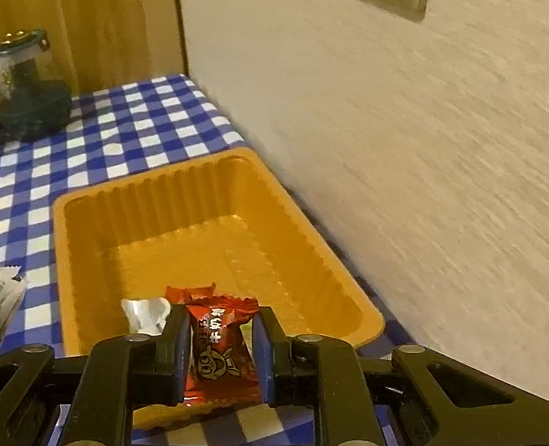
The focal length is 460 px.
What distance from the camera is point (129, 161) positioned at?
60.8 centimetres

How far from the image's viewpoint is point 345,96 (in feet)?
1.235

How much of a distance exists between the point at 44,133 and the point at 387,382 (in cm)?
71.7

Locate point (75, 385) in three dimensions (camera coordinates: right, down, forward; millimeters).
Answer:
(-38, 32, 82)

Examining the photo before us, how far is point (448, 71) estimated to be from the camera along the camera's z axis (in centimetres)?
25.9

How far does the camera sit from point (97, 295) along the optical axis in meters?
0.391

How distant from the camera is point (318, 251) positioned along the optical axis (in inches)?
14.60

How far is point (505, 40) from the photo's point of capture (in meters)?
0.210

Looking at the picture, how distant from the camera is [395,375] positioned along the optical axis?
8.9 cm

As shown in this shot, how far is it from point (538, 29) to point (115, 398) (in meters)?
0.230

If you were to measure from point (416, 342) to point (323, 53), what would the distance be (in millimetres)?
259

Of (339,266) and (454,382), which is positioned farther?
(339,266)

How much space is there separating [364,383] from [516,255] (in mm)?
213

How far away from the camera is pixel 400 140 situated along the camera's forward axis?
329mm

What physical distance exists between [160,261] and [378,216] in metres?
0.218

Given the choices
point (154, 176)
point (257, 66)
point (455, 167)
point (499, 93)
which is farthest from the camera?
point (257, 66)

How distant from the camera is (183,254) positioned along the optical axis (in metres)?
0.466

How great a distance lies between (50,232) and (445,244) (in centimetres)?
42.2

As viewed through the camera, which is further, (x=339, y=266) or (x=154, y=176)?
(x=154, y=176)

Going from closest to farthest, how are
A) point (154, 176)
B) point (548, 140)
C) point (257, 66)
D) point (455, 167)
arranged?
1. point (548, 140)
2. point (455, 167)
3. point (154, 176)
4. point (257, 66)

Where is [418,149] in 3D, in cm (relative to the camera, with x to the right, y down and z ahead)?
(10.1, -5.0, 31.1)

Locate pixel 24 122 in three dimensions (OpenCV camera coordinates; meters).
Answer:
(-0.386, -0.156, 0.640)

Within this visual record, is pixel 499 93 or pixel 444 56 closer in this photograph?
pixel 499 93
